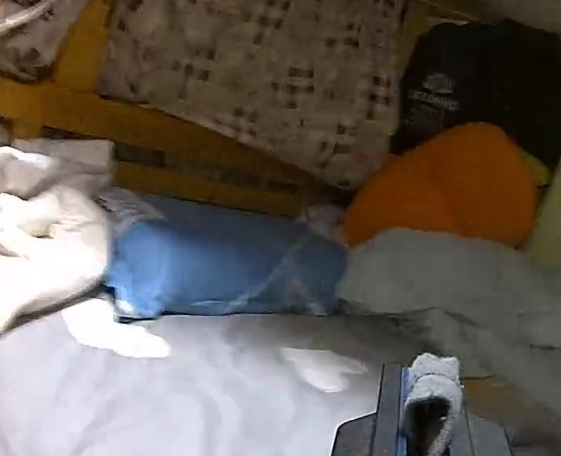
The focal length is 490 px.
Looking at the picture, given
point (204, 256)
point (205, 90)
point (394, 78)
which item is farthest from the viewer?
point (394, 78)

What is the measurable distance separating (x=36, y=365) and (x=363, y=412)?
1.142 ft

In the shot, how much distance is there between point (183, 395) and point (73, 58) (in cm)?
50.0

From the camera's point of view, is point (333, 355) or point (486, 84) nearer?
point (333, 355)

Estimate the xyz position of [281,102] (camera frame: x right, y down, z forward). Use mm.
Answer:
(-5, -276, 1076)

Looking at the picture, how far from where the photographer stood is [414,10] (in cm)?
139.6

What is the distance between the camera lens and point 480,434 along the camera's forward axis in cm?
8.7

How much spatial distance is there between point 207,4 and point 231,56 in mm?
136

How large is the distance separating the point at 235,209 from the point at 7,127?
551 mm

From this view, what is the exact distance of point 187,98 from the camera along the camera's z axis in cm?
95.4

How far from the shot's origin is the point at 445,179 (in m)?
1.132

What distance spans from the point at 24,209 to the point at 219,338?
297 mm

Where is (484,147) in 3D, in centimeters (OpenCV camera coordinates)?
(49.9, -20.5, 113.7)

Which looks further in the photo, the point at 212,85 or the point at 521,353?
the point at 212,85

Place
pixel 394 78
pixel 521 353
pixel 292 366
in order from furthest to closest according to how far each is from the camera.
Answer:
pixel 394 78, pixel 521 353, pixel 292 366

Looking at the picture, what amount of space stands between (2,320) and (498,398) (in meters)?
0.664

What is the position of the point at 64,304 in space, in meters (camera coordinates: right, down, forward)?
(-0.259, 0.083, 0.537)

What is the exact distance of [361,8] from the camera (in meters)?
1.202

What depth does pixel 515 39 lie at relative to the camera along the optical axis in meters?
1.180

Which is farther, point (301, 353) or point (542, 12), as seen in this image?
point (542, 12)

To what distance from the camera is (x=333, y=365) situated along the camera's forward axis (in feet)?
2.049

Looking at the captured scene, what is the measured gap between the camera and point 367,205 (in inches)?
46.64

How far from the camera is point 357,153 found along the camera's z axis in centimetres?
120.1
